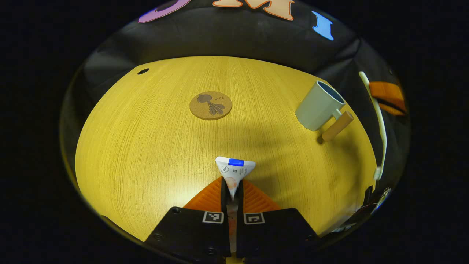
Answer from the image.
(1) If this shot were printed on clear film and looked at from the back, would the toothpaste appear on the left or right of the cup?
Solution: Right.
(2) Would sliding the cup rightward in the image start closing the horizontal gap to the toothpaste?
Solution: No.
(3) Trimming the image upward from its lower edge, which of the toothpaste or the cup is the last to be trimmed off?
Solution: The cup.
(4) Sliding a ruler held flat across the picture from its top edge downward, which of the toothpaste or the cup does the ruler reach first?
Solution: The cup.
